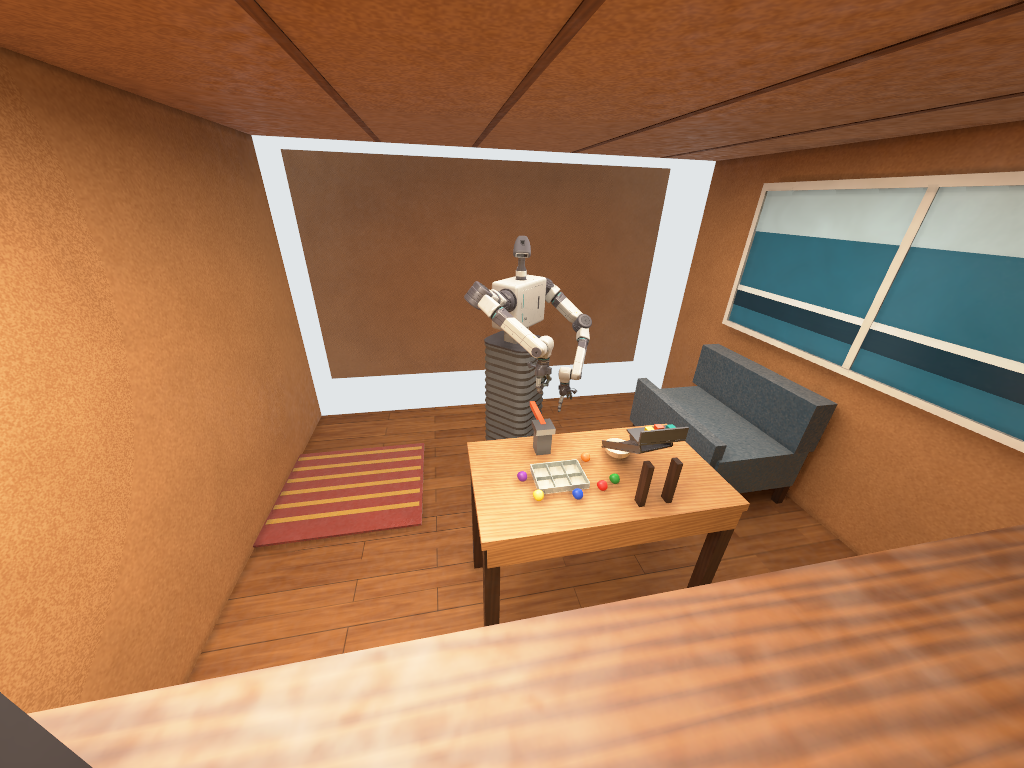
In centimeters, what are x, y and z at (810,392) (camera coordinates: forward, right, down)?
(240.2, 199.1, 5.7)

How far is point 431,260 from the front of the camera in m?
3.904

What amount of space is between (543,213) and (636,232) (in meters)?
1.150

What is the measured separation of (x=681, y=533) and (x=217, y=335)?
2.527m

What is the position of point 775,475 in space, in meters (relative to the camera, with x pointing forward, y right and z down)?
(2.473, 1.809, 0.628)

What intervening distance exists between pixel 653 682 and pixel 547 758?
0.303 ft

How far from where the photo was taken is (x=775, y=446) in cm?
247.5

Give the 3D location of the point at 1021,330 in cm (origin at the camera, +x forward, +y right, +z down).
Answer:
(152.6, 215.8, -22.7)

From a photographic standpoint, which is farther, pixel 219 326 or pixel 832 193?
pixel 832 193

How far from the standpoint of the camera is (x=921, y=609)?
32.2 cm

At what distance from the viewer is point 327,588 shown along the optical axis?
6.535ft

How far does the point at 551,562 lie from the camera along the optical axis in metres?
2.172

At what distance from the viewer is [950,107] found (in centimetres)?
136.3

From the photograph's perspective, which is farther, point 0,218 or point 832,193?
point 832,193

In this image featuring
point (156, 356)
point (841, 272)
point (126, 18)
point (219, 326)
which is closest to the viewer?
point (126, 18)

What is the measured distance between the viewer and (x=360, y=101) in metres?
1.544

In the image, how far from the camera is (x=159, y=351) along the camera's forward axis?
5.146 ft

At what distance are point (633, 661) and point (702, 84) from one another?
1621mm

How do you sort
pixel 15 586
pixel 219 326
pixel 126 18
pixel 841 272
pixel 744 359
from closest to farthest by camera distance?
pixel 126 18, pixel 15 586, pixel 219 326, pixel 841 272, pixel 744 359

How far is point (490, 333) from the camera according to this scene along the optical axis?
4409 millimetres

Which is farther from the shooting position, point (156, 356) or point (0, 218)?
point (156, 356)

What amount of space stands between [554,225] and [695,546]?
131.40 inches

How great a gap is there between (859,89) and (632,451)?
4.757ft
